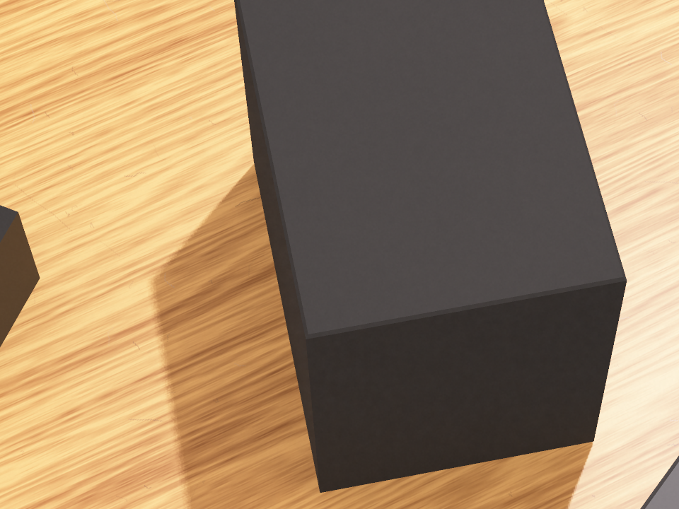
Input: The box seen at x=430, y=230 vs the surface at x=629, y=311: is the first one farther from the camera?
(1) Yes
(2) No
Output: 2
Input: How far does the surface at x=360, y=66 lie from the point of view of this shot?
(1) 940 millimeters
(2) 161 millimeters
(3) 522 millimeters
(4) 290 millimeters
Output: 3
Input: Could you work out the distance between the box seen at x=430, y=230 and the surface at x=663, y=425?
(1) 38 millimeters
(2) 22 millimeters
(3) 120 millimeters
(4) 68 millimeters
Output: 3
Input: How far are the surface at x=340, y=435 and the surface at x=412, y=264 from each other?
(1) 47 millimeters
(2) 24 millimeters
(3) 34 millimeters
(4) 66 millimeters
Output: 4
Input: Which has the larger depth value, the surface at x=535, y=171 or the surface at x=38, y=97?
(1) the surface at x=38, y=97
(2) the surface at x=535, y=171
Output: 1
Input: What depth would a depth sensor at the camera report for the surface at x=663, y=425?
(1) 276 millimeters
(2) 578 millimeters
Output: 2
